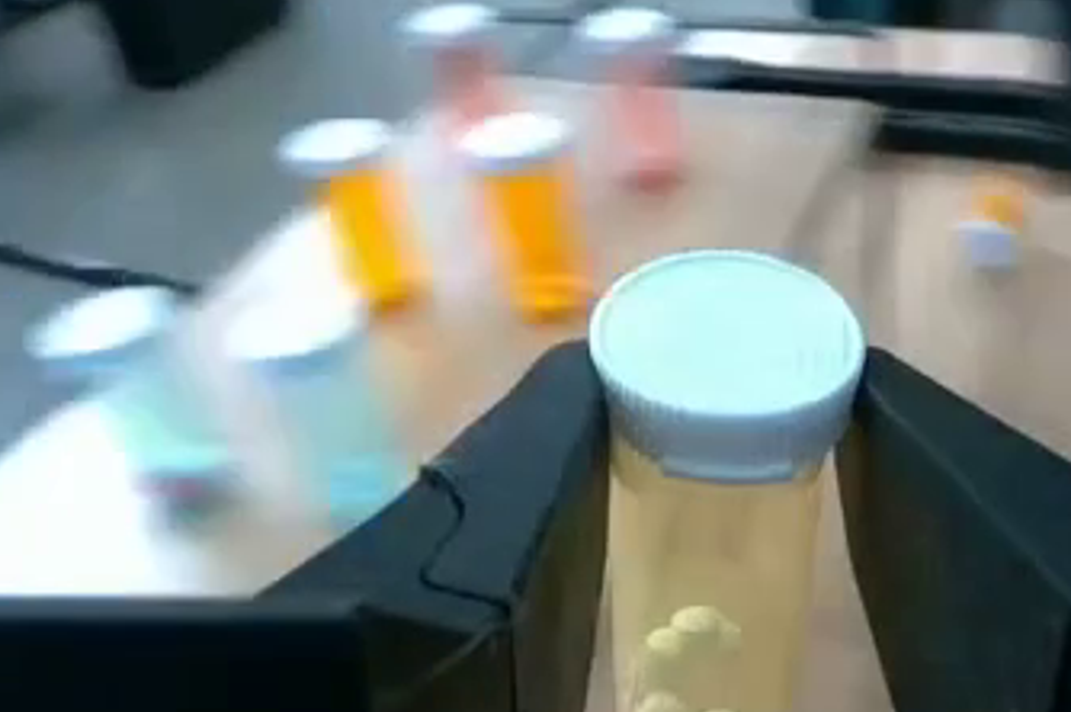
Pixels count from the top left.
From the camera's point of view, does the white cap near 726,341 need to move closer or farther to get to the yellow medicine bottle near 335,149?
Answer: farther
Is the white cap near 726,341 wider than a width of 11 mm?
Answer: yes
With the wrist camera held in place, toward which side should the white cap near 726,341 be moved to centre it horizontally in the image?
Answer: left
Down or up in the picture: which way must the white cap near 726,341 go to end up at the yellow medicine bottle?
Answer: up
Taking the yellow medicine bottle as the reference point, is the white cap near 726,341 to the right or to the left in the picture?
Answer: right
